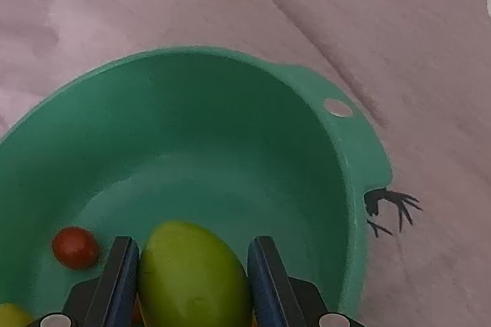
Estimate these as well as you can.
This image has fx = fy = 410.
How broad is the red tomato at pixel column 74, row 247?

Roughly 1.1 in.

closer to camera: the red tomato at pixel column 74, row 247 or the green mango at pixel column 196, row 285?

The green mango.

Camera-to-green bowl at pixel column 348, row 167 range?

Roughly 4.7 in.

